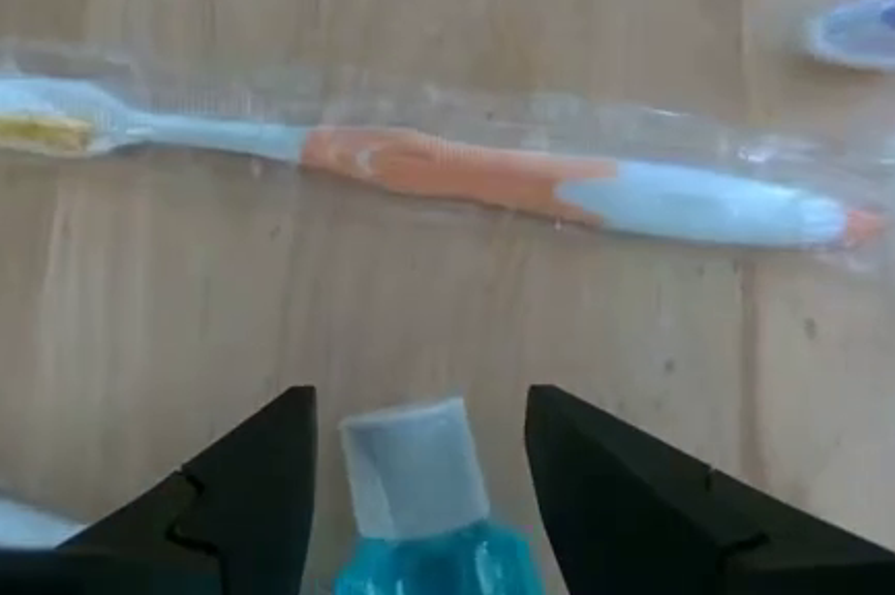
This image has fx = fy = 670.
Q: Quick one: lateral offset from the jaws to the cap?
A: left 0.2 centimetres
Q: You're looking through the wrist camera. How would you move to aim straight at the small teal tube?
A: right 0.0 centimetres and down 2.0 centimetres
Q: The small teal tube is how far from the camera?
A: 10.2 centimetres
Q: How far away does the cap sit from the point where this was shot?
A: 10.7 centimetres
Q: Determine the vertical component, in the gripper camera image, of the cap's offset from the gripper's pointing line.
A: down 0.8 centimetres
